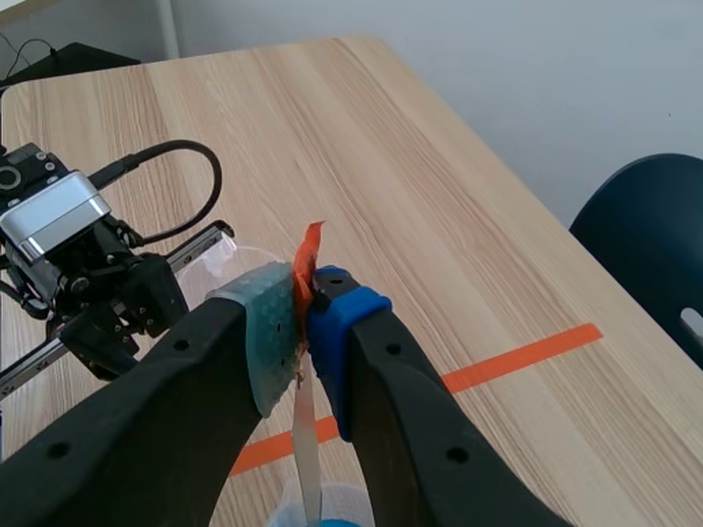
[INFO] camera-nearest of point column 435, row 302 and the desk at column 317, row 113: Point column 435, row 302
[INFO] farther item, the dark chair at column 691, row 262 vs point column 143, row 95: Point column 143, row 95
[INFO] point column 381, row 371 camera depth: 8.2 cm
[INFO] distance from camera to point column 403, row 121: 75.6 cm
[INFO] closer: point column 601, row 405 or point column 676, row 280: Point column 601, row 405
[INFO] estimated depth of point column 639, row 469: 42.7 cm
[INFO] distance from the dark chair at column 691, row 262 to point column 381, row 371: 62.6 cm
